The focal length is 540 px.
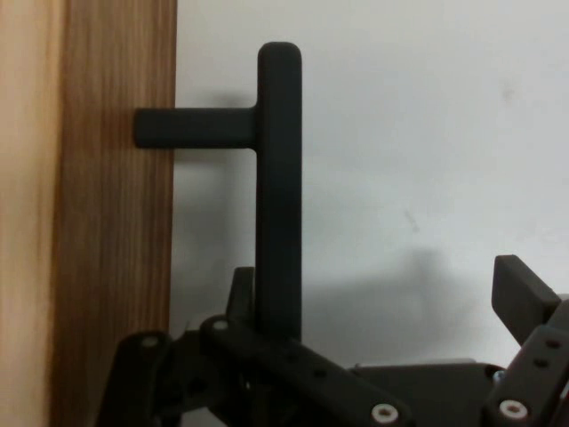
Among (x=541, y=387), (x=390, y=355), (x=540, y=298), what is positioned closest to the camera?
(x=541, y=387)

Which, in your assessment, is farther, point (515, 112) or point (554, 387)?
point (515, 112)

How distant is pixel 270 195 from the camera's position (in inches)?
5.96

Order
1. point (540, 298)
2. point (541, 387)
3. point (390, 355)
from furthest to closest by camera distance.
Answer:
point (390, 355) > point (540, 298) > point (541, 387)

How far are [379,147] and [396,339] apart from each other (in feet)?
0.267

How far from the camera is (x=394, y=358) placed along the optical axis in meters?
0.223

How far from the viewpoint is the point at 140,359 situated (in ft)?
0.391

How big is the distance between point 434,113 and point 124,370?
0.560 feet

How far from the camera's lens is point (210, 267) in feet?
0.749

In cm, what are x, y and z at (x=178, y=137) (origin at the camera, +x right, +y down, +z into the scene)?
(-3.4, -2.4, 17.1)

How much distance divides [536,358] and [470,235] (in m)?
0.123

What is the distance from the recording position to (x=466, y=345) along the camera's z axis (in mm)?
222

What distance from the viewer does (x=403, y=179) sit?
0.755ft

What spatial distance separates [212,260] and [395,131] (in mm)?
96

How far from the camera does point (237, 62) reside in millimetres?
239

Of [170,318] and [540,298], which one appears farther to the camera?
[170,318]

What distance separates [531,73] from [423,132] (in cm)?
5.2

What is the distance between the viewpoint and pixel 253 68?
239 mm

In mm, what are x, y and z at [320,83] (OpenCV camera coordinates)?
(16, -57, 236)

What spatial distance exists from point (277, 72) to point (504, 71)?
12.3cm

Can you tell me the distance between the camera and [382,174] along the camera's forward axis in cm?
23.1

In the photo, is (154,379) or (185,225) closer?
(154,379)

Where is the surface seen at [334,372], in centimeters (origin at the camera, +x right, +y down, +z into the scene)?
(1.0, 3.1, 10.6)
